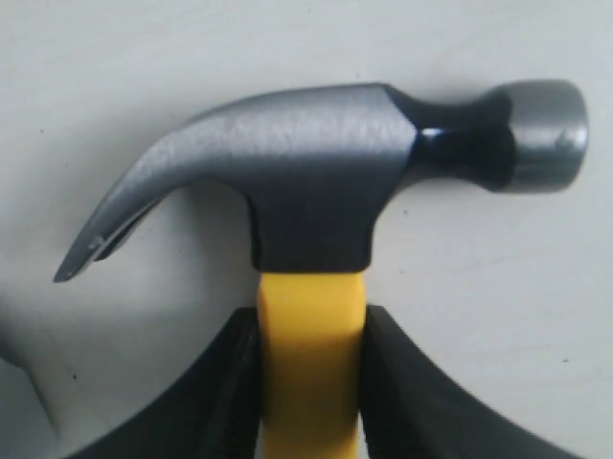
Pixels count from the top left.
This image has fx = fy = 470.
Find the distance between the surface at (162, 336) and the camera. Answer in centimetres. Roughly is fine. roughly 13 centimetres
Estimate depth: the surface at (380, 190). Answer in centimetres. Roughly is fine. roughly 9 centimetres
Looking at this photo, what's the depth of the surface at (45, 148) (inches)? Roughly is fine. roughly 5 inches
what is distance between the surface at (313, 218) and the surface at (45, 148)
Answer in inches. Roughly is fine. roughly 3 inches
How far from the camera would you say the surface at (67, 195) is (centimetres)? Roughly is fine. roughly 13 centimetres
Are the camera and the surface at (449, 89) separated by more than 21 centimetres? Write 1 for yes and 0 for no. 0
